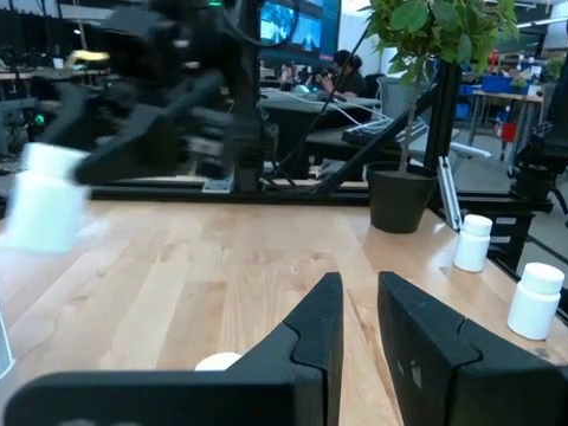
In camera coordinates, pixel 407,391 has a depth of 78mm.
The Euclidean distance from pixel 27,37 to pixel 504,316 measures 5530mm.
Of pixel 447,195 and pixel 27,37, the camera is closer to pixel 447,195.
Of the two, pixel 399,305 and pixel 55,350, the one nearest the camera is pixel 399,305.
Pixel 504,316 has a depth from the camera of 409mm.
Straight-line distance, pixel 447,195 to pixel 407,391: 678mm.
